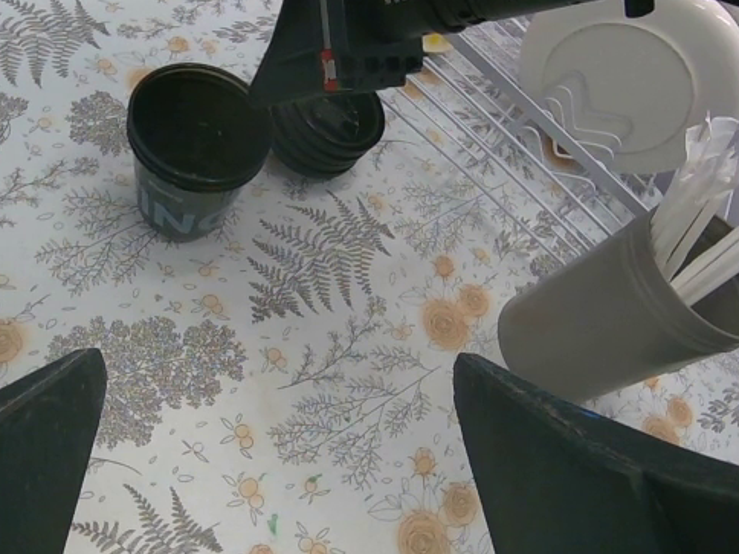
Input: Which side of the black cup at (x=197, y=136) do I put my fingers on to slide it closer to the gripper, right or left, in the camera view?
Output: left
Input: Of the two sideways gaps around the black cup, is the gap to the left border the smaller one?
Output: yes
